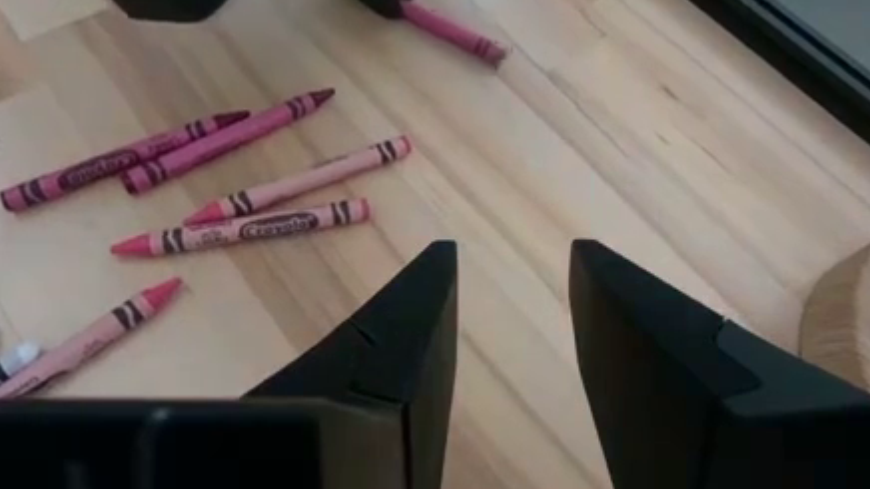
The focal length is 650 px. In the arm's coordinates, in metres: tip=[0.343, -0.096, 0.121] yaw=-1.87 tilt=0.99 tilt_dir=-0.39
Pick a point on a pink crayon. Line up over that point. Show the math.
Pink crayon: at (150, 174)
Where the gripper would land: (443, 434)
Gap right in the picture: about -0.112 m
Gap up in the picture: about 0.086 m
Picture right, in the arm's axes = (cos(yaw), sin(yaw)) = (cos(-1.87), sin(-1.87)) = (-0.295, -0.956)
Picture up, in the arm's axes = (-sin(yaw), cos(yaw)) = (0.956, -0.295)
Move = gap right * picture right + gap up * picture up = -0.112 * (-0.295, -0.956) + 0.086 * (0.956, -0.295) = (0.115, 0.082) m
Target = tip + move = (0.343, -0.096) + (0.115, 0.082) = (0.458, -0.014) m
Distance to move = sqrt(0.115^2 + 0.082^2) = 0.141 m
Lined up before moving (within 0.02 m)? 0.141 >= 0.02, so no
